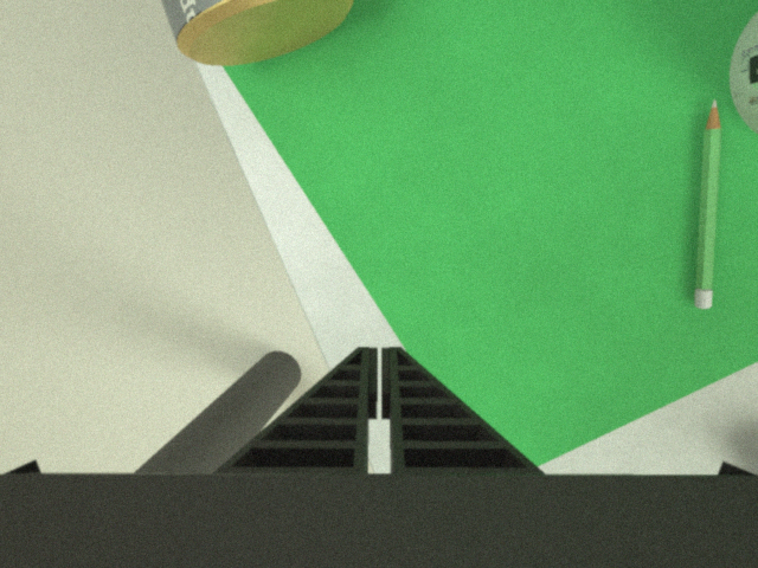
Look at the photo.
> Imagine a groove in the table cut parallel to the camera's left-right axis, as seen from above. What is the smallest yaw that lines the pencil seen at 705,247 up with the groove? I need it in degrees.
87°
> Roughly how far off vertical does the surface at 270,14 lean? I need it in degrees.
0°
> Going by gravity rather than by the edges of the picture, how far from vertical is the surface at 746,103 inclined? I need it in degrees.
5°
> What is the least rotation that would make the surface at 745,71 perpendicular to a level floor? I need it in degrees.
4°
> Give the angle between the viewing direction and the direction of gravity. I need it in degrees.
15°
